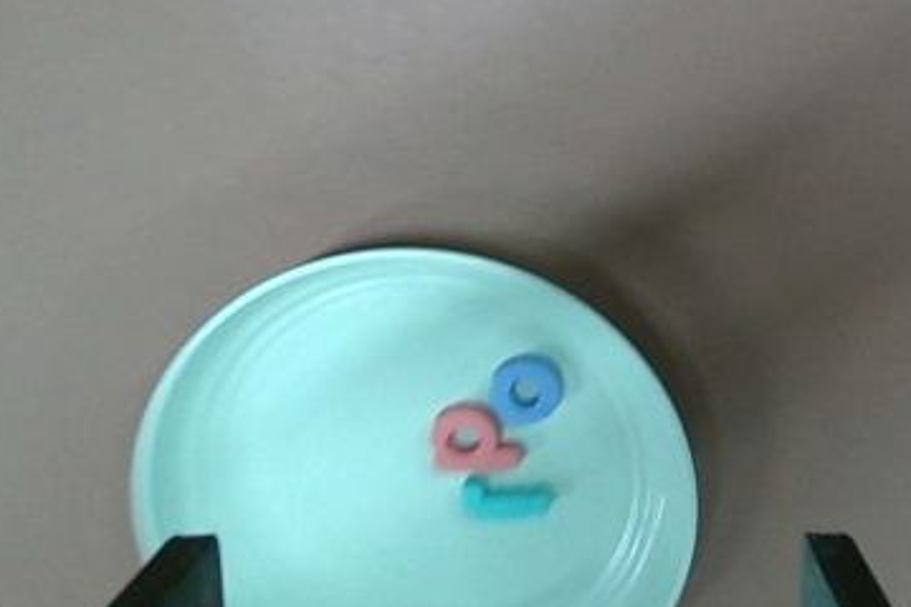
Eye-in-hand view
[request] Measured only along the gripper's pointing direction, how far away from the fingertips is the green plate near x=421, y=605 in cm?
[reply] 19.9
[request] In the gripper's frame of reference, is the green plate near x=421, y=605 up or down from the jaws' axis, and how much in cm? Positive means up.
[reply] -11.6
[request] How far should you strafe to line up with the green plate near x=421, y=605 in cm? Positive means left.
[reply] 5.0
